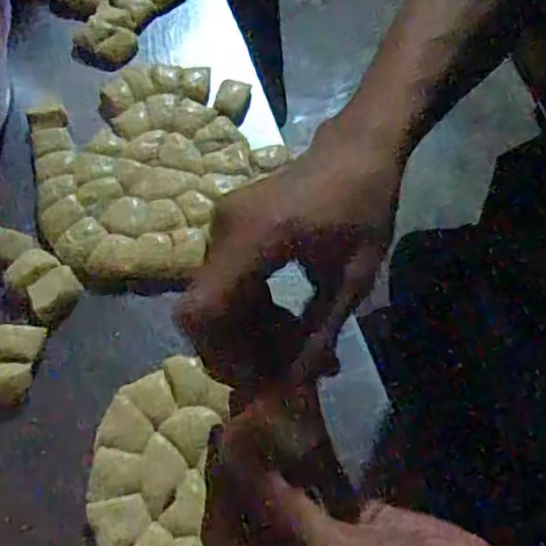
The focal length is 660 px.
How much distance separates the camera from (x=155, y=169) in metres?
0.59

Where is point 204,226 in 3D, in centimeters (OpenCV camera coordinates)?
(-6.1, -4.6, 56.8)

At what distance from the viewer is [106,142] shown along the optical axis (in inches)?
23.48

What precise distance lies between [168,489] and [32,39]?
1.455ft

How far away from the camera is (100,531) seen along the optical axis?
48.7 centimetres

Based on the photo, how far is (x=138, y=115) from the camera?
610 millimetres

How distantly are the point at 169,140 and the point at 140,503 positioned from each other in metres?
0.30

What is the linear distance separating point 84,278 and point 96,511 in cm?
17.6

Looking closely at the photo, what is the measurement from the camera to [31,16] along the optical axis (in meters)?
0.64

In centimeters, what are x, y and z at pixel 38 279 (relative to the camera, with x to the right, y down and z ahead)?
(-19.7, 0.0, 54.8)

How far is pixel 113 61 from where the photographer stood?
2.139ft

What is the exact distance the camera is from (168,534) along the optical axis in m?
0.49

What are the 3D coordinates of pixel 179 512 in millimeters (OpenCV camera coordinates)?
(-67, 159, 493)

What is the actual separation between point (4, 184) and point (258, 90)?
0.26 meters

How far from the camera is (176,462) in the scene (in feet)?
1.66

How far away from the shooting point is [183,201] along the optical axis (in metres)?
0.58
